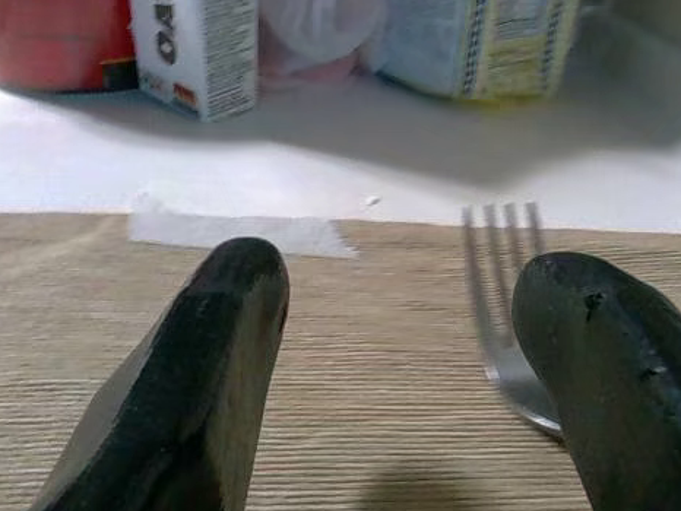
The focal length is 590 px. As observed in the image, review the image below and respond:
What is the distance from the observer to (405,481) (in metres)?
0.113

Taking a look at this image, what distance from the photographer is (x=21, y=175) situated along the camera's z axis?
0.204 m

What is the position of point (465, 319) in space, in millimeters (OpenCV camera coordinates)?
(33, 16, 153)

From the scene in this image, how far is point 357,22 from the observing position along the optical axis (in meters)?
0.277

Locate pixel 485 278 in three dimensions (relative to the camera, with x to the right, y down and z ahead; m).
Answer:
(0.042, 0.006, 0.168)

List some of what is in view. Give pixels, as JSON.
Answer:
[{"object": "fork", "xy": [504, 313]}]

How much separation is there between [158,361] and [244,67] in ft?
0.696

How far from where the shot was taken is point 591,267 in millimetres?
85

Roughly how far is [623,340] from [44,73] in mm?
276

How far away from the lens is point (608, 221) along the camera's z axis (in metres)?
0.202

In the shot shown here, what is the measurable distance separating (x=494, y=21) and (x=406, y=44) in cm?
4.4

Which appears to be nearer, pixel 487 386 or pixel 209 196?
pixel 487 386

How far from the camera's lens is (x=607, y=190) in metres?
0.222

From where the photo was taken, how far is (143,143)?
23.3cm

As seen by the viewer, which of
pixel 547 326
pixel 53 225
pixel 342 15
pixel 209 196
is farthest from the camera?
pixel 342 15

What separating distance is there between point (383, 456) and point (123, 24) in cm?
23.0

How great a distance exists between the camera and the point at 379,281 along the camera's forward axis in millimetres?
165

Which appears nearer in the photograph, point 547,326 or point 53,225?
point 547,326
